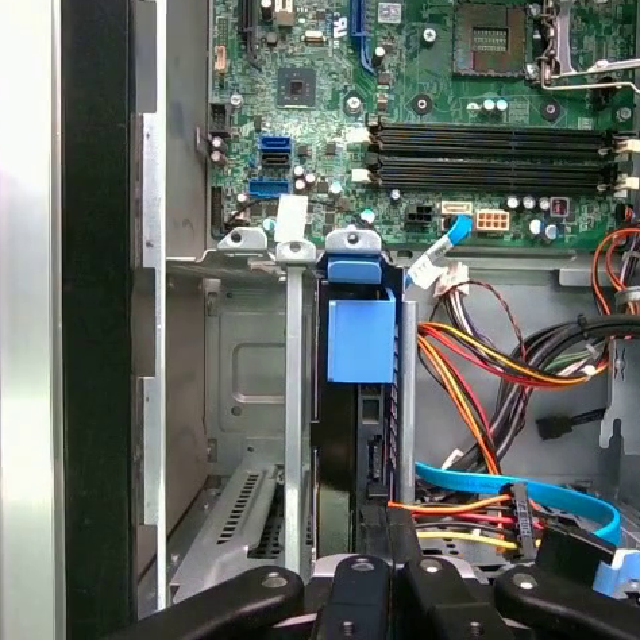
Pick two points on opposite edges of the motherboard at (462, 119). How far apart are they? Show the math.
Real span ~ 24.4 cm
Edges: (210, 118), (634, 121)
Apparent span = sqrt((634 - 210)**2 + (121 - 118)**2) = 424 px
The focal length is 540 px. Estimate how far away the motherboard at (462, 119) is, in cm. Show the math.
Depth = focal length * real span / apparent span = 540 * 24.4 / 424 = 31.1 cm
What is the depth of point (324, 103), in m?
0.30
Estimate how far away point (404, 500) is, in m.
0.18
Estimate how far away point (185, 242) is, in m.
0.27
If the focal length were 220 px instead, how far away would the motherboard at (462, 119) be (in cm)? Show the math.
Depth = focal length * real span / apparent span = 220 * 24.4 / 424 = 12.7 cm
